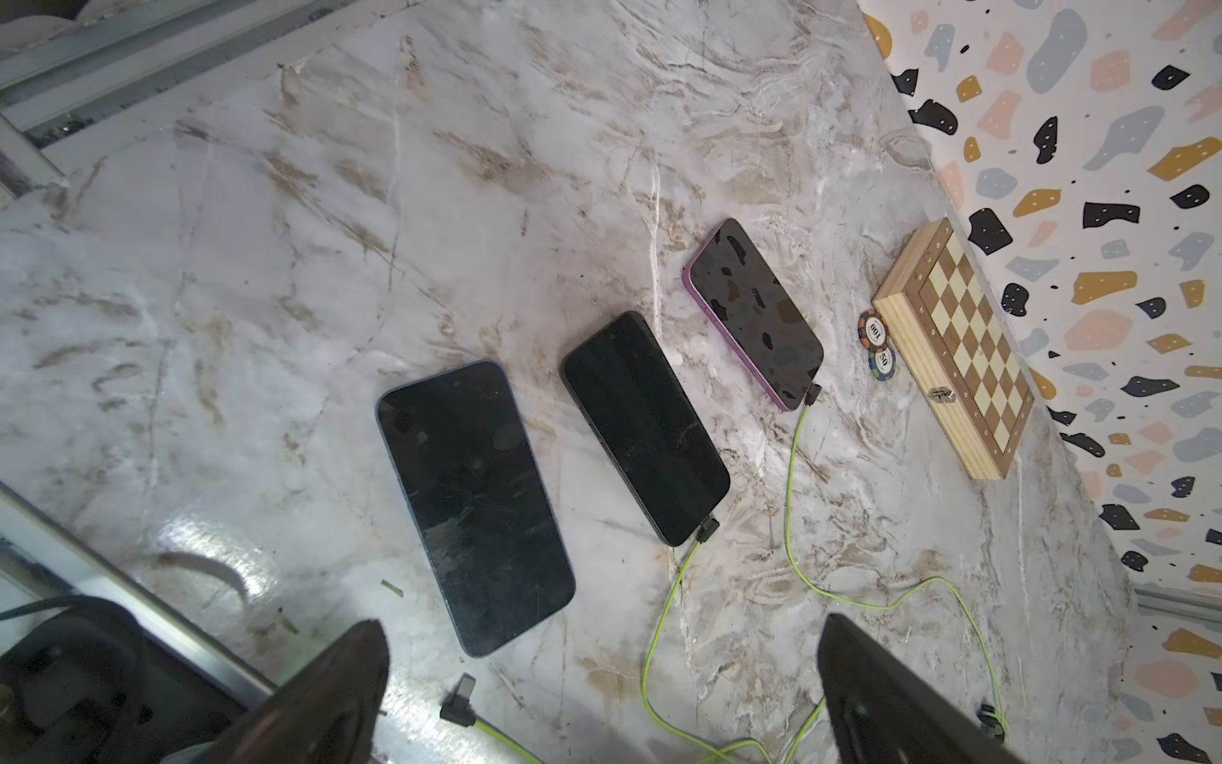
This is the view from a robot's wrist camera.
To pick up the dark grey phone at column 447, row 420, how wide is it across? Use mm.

about 69 mm

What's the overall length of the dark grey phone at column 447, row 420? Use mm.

about 144 mm

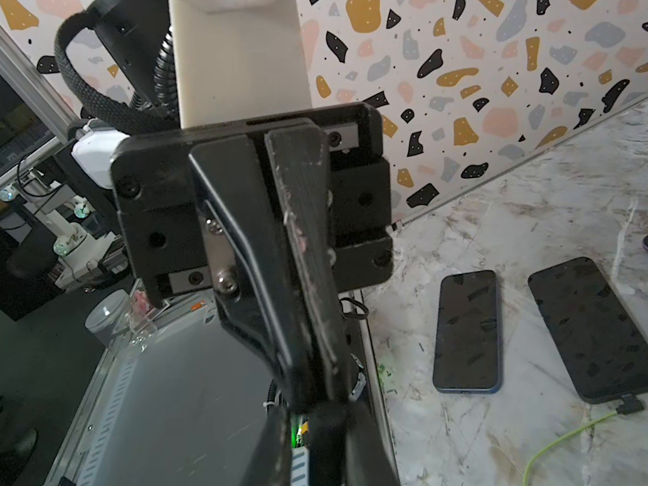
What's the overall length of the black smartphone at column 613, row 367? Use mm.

about 139 mm

